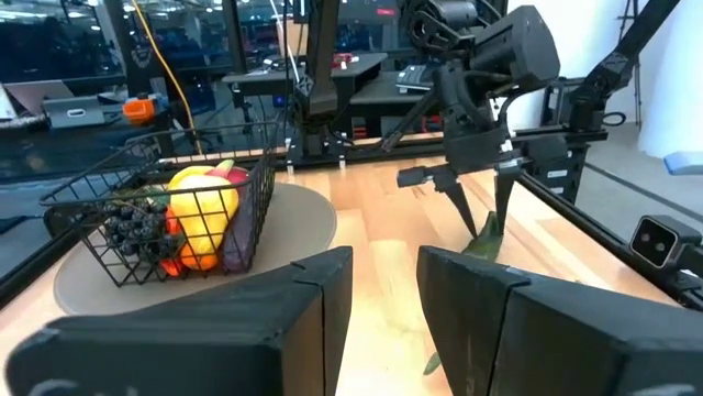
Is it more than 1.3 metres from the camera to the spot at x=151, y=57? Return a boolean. True
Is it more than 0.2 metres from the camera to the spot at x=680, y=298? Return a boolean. True
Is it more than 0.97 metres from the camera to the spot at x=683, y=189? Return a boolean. True
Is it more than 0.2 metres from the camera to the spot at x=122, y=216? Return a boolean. True
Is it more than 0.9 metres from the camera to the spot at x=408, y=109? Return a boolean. True
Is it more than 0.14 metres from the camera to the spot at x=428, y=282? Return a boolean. False
